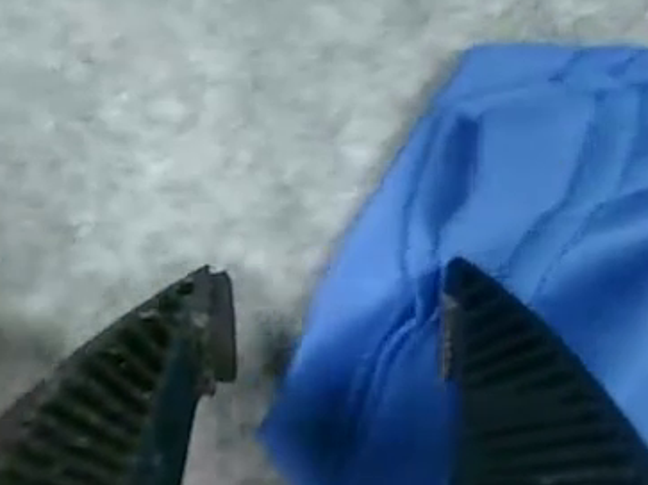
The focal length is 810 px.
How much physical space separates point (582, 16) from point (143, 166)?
64 mm

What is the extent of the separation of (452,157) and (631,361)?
0.04 metres

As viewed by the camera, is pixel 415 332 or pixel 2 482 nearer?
pixel 2 482

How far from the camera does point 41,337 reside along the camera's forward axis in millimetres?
135

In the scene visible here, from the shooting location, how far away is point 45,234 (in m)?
0.12

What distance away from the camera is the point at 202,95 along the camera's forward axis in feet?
0.36

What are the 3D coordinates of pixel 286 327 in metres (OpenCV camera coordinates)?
(-0.006, 0.014, 0.132)

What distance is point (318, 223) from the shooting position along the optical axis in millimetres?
121

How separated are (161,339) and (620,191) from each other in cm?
6.7

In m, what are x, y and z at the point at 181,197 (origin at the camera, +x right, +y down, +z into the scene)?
(-0.021, -0.007, 0.120)

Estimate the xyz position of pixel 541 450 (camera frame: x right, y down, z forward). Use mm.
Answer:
(24, 23, 92)

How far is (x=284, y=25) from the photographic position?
105mm

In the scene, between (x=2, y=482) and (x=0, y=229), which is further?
(x=0, y=229)

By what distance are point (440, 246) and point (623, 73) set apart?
0.115 ft

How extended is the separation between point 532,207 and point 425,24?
0.102ft

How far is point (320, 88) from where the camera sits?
0.11 meters

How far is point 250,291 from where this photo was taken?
5.05 inches

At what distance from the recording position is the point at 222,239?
123mm

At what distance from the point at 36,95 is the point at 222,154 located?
0.03 m

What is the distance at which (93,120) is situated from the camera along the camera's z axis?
0.11m
